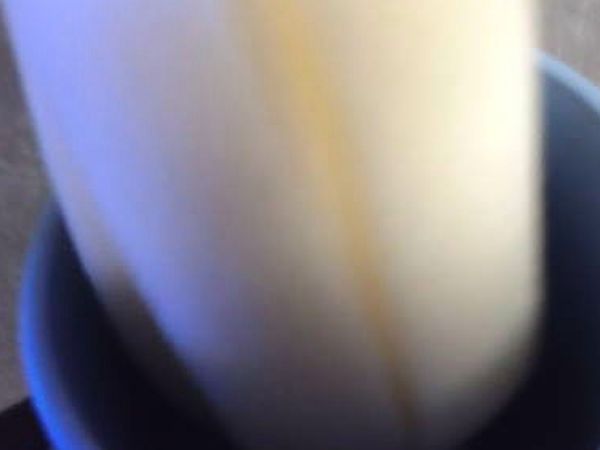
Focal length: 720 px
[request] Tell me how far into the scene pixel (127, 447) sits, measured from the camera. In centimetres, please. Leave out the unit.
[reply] 9.0
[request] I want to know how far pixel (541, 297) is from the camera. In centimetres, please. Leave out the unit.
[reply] 11.0
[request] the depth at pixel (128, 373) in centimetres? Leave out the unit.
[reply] 10.0
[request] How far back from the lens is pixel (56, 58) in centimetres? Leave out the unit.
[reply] 7.9
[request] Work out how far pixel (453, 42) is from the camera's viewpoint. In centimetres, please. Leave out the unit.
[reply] 8.2
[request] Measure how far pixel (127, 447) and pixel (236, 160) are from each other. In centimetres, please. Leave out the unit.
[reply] 3.8
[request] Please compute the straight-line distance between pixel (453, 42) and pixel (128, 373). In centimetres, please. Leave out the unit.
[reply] 6.0
